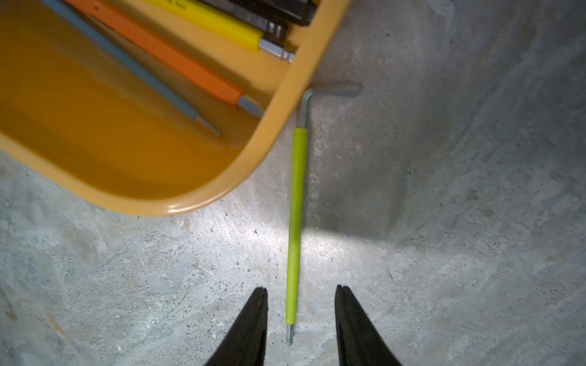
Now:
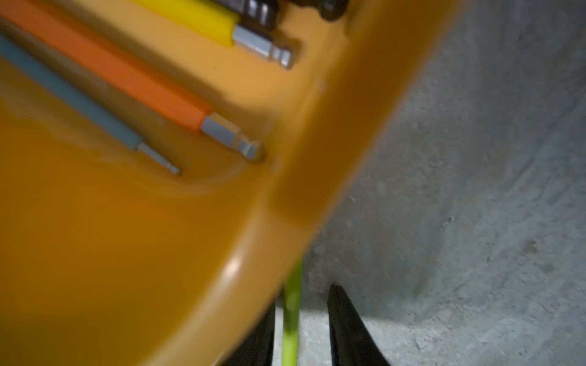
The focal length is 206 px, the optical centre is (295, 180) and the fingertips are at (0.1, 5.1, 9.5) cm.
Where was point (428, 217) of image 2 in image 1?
[393, 171]
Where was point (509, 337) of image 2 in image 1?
[462, 270]
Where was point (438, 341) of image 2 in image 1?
[406, 272]
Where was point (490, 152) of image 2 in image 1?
[436, 122]
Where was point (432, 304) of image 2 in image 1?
[400, 241]
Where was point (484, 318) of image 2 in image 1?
[441, 254]
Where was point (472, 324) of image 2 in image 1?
[432, 258]
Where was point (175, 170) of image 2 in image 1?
[218, 133]
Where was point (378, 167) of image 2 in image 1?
[356, 133]
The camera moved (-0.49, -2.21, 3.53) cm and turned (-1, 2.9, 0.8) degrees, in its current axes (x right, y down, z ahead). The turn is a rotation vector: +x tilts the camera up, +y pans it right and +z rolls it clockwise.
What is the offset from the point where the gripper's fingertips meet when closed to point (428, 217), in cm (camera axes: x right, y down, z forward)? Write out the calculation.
Same point in image 1: (393, 171)
Lens distortion: small
Without the rotation = (393, 171) rotated by (1, -2.9, -0.8) degrees = (380, 166)
Parallax in y = 166 - 217 = -51 px
Pixels from centre = 166 - 180 = -14 px
Depth = (focal length * move down - pixels from centre * move ahead) / parallax = (206 * (-2.21) - (-14) * 3.53) / (-51) = (-455.26 - (-49.42)) / (-51) = -405.84 / (-51) = 8.0 cm
Right of the camera = (x - centre x) * depth / focal length = (428 - 295) * 8.0 / 206 = 5.2 cm
Down from the camera = (y - centre y) * depth / focal length = (217 - 180) * 8.0 / 206 = 1.4 cm
Offset = (right, down, depth) - fingertips = (5.2, 1.4, 8.0) - (0.1, 5.1, 9.5) = (5.1, -3.7, -1.5) cm
Between the fingers? no
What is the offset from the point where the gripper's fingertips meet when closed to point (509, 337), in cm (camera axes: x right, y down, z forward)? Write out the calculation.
Same point in image 1: (462, 270)
Lens distortion: small
Without the rotation = (462, 270) rotated by (1, -2.9, -0.8) degrees = (445, 260)
Parallax in y = 260 - 337 = -77 px
Pixels from centre = 260 - 180 = 80 px
Depth = (focal length * move down - pixels from centre * move ahead) / parallax = (206 * (-2.21) - 80 * 3.53) / (-77) = (-455.26 - 282.4) / (-77) = -737.66 / (-77) = 9.6 cm
Right of the camera: about 10.0 cm
Down from the camera: about 6.8 cm
Offset = (right, down, depth) - fingertips = (10.0, 6.8, 9.6) - (0.1, 5.1, 9.5) = (9.9, 1.7, 0.1) cm
Between the fingers? no
